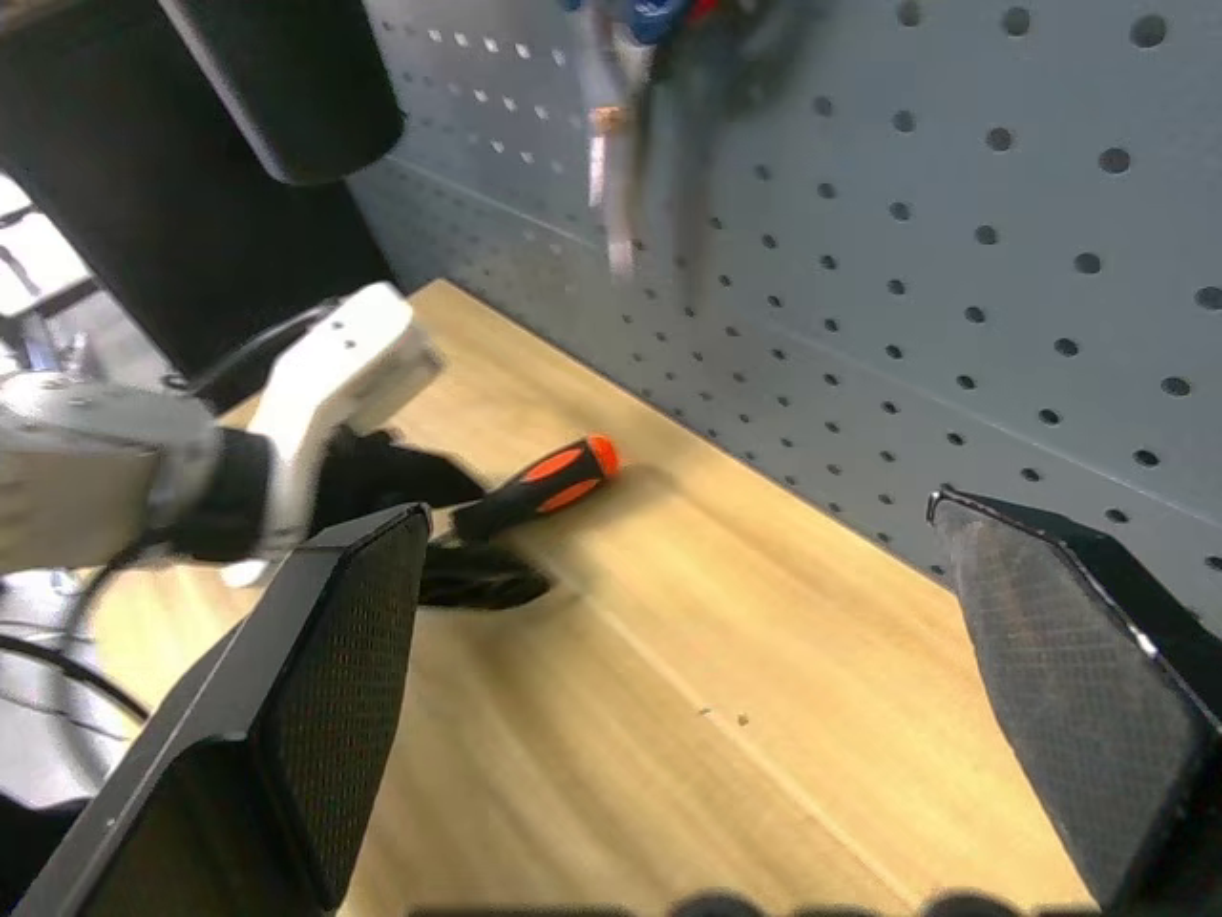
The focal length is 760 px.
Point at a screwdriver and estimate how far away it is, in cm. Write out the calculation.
Location: (556, 480)
Endpoints: (457, 531), (615, 451)
Size in the image = √((615 - 457)² + (531 - 451)²) = 177 px
Actual size ≈ 8.5 cm
Distance from the camera = focal length · actual size / size in the image = 760 · 8.5 / 177 = 36.5 cm
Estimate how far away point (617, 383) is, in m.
0.43
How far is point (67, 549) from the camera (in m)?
0.23
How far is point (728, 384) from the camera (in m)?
0.34
